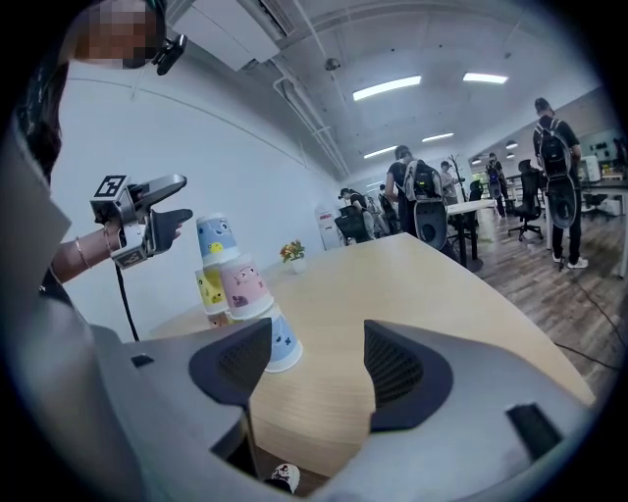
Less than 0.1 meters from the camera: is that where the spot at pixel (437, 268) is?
No
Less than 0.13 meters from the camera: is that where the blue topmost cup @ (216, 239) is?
No
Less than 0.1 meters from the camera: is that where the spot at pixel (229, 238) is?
No
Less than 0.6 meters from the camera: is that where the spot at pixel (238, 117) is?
No
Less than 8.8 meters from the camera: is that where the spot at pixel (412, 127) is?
Yes
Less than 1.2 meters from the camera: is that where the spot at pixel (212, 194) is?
Yes
